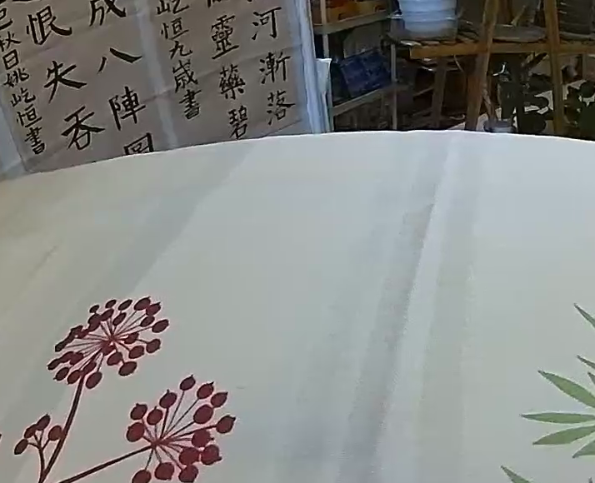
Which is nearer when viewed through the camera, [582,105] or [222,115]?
[222,115]

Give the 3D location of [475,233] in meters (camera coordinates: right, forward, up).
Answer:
(0.078, 0.218, 0.005)

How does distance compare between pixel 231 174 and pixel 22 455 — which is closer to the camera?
pixel 22 455

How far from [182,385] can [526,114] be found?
4.543ft

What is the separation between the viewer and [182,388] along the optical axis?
0.172m

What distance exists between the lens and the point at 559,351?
0.154 m

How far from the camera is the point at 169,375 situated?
17.8 cm

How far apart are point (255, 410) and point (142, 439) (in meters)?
0.040

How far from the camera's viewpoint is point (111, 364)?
190mm

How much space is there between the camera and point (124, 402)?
172mm

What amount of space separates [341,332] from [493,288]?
62mm

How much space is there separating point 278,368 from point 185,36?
87.0 cm

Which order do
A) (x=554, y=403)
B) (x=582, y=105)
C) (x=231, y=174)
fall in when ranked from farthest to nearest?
(x=582, y=105)
(x=231, y=174)
(x=554, y=403)

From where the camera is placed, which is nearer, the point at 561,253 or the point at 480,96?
the point at 561,253

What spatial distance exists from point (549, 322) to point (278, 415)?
0.101m

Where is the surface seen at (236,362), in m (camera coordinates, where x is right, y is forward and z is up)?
(-0.022, 0.177, -0.042)

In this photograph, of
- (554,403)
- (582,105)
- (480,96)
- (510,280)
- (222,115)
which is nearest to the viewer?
(554,403)

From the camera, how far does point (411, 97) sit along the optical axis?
1551mm

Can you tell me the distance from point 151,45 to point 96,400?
828 mm

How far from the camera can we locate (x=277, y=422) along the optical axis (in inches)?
5.97

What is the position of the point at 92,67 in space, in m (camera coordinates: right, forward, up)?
(-0.363, 0.813, 0.317)

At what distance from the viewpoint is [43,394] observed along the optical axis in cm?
18.4

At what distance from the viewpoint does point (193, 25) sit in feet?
2.942
